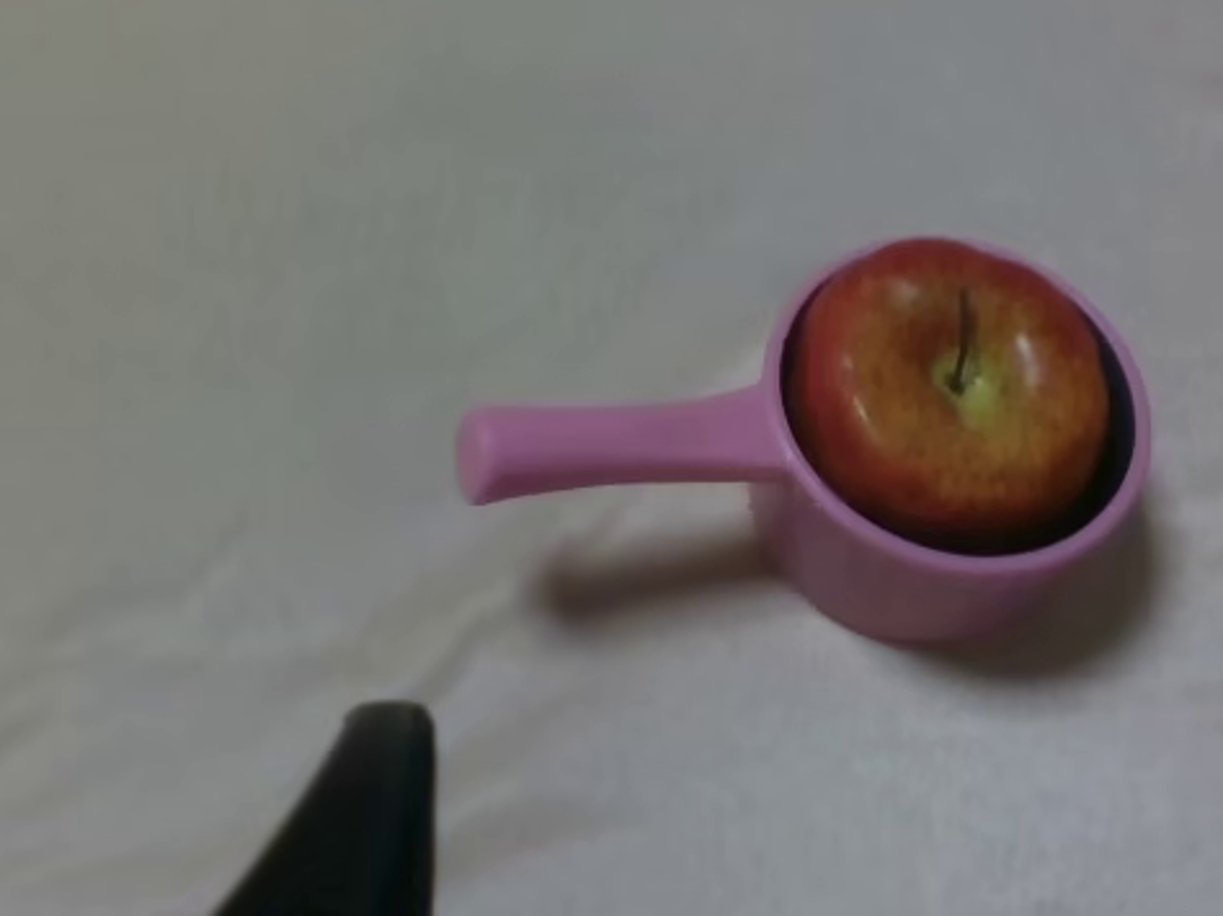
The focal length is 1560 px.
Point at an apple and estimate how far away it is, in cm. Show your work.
Position in the image: (945, 375)
Edges: (794, 341), (1101, 449)
Apparent span = sqrt((1101 - 794)**2 + (449 - 341)**2) = 325 px
True span ~ 6.9 cm
Depth = focal length * true span / apparent span = 1560 * 6.9 / 325 = 33.1 cm
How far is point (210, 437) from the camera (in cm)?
40.3
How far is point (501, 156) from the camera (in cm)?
45.2
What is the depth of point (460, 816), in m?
0.353
